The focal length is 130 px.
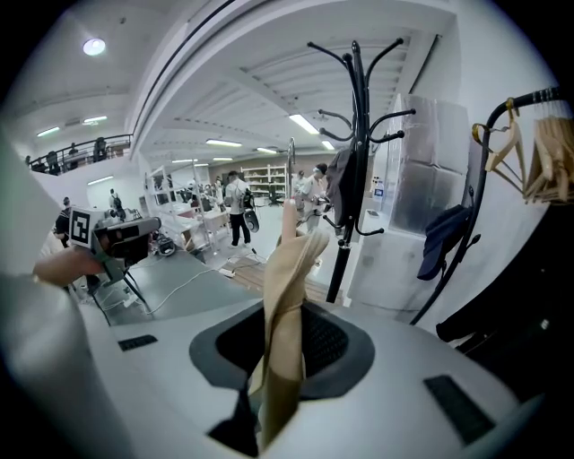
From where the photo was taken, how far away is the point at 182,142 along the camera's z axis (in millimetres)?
3502

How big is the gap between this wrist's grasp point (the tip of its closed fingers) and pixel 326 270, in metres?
2.262

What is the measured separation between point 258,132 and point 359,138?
4.540 meters

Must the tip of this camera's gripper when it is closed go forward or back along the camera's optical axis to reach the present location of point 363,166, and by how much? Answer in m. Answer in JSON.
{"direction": "forward", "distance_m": 0.272}

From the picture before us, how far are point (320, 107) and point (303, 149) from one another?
287.3cm

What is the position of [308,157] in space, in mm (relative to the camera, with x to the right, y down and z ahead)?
(852, -2904, 4984)

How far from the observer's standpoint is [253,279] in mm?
1820

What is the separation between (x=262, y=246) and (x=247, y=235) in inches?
16.50

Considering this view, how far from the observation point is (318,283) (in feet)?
6.081

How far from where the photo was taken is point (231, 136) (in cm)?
343.5

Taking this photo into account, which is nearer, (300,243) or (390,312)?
(300,243)

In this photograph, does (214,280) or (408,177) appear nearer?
(408,177)

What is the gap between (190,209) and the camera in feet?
7.629

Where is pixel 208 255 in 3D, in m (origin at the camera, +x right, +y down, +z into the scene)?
(-1.600, 0.528, 2.536)

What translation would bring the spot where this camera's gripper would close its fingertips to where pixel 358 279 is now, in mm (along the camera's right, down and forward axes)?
(427, 235, 611)

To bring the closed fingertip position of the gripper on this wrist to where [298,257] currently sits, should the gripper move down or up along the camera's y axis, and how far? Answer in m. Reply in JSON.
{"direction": "up", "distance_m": 0.034}

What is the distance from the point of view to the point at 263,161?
5177 millimetres

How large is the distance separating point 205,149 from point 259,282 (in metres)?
5.344

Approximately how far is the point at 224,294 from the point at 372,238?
5.277 ft

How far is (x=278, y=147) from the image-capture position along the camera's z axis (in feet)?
15.595

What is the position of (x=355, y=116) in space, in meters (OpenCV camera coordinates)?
(0.213, -0.353, 0.318)

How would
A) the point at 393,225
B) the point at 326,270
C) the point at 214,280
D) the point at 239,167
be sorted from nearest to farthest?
1. the point at 393,225
2. the point at 214,280
3. the point at 326,270
4. the point at 239,167

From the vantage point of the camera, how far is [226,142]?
3346mm

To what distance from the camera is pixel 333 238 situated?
3.280 metres

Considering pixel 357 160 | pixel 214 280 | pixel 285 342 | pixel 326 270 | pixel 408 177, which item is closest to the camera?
pixel 285 342

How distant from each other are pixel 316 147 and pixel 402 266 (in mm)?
5460

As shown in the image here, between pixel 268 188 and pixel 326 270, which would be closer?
pixel 326 270
